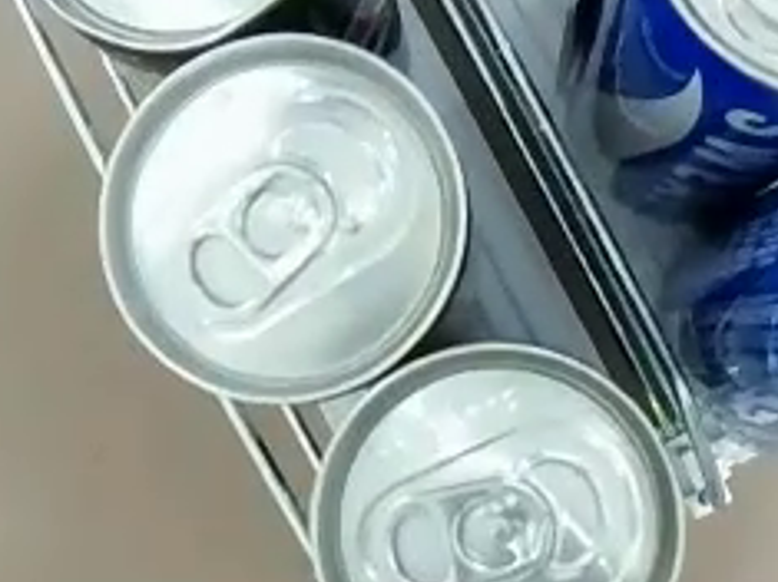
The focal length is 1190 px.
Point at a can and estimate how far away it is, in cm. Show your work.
Pixel: (498, 527)
Edge pixels: (312, 527), (683, 527)
Size in the image = 683 - 312 = 371 px
Real size ≈ 5.2 cm
Distance from the camera = focal length × real size / size in the image = 1190 × 5.2 / 371 = 16.7 cm
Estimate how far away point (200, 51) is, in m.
0.165
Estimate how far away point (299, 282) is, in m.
0.164
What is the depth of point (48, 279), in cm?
28.8
